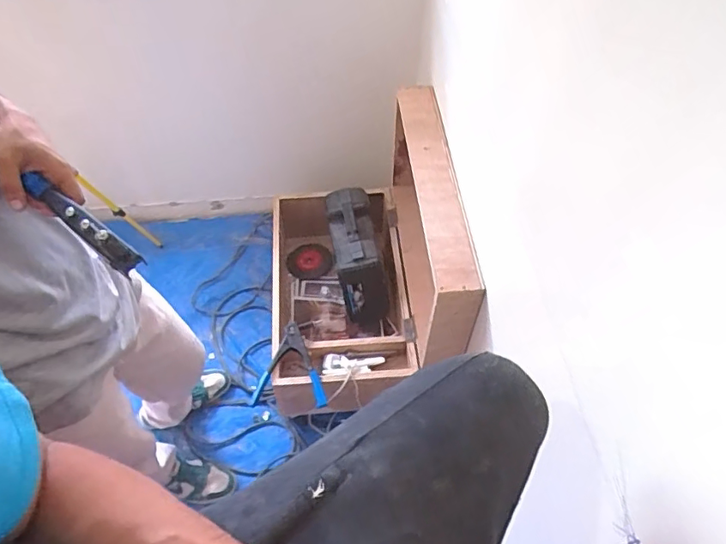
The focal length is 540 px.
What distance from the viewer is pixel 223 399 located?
64.15 inches

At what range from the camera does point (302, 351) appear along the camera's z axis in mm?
1436

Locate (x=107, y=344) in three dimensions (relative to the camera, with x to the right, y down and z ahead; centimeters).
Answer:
(-37.6, 10.7, 78.9)

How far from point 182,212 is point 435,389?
1.78m

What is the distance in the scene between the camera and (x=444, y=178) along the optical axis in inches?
48.64

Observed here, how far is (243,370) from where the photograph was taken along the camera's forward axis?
1.76 m

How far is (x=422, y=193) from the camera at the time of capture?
122.9cm

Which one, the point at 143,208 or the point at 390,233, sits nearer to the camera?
the point at 390,233

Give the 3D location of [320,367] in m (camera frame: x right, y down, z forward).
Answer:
(-0.116, 0.261, 1.460)

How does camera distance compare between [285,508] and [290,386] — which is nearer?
[285,508]

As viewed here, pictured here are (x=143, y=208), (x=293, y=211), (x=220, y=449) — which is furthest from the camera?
(x=143, y=208)

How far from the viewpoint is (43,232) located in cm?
70.6

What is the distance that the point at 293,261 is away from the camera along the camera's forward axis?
71.84 inches

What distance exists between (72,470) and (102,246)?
0.27 meters

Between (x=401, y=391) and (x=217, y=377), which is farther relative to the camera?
(x=217, y=377)

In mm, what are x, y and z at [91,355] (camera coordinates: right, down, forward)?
(-383, 118, 754)

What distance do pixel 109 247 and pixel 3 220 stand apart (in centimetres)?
19.2

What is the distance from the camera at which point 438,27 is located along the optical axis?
1.39 meters

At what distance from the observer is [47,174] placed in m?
0.61

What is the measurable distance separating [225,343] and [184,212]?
58.6cm

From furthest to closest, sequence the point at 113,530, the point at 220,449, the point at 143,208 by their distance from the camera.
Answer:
the point at 143,208
the point at 220,449
the point at 113,530

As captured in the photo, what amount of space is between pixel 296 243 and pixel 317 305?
0.28 metres

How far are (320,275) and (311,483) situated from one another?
4.488 ft
